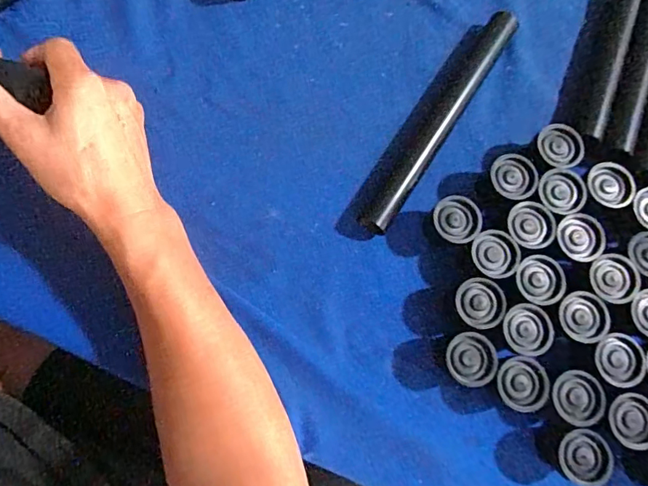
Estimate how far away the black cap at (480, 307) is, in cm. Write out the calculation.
Edge pixels: (480, 277), (480, 330)
Physical size ~ 3.9 cm
Apparent size = 330 - 277 = 53 px
Focal length ~ 470 px
Depth = focal length * physical size / apparent size = 470 * 3.9 / 53 = 34.6 cm
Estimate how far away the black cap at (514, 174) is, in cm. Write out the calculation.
Edge pixels: (489, 177), (538, 177)
Physical size ~ 3.8 cm
Apparent size = 538 - 489 = 49 px
Depth = focal length * physical size / apparent size = 470 * 3.8 / 49 = 36.4 cm
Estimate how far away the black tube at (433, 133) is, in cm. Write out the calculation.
Edge pixels: (503, 11), (363, 226)
Physical size ~ 21.1 cm
Apparent size = sqrt((503 - 363)**2 + (226 - 11)**2) = 257 px
Depth = focal length * physical size / apparent size = 470 * 21.1 / 257 = 38.6 cm
